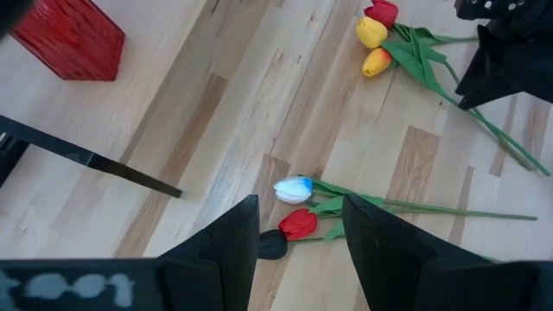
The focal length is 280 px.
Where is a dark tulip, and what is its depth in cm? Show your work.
Position in the image: (273, 243)
Edge pixels: (273, 230), (273, 259)
Apparent span = 259 − 230 = 29 px
Physical span ≈ 3.4 cm
Distance = focal length × physical span ÷ apparent span = 280 × 3.4 ÷ 29 = 32.8 cm
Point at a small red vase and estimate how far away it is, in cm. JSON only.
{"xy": [66, 30], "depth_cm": 20.9}
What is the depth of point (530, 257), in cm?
34.5
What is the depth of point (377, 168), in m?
0.38
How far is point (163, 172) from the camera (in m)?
0.38
